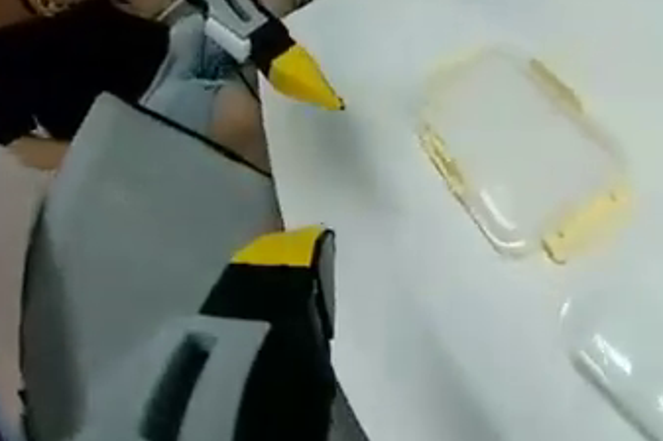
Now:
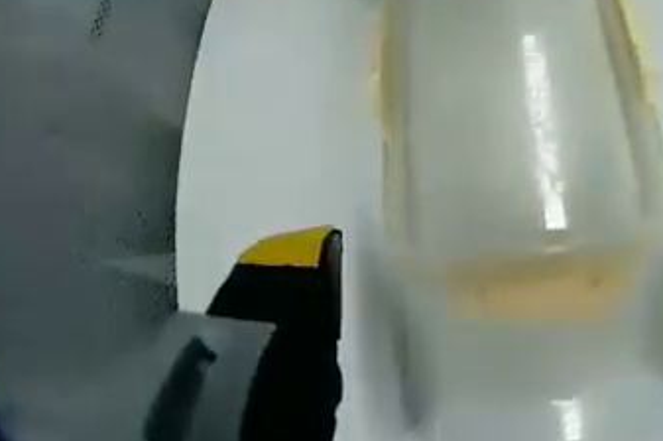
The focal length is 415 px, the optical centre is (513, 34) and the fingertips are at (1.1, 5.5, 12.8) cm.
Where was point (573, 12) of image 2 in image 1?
[529, 102]
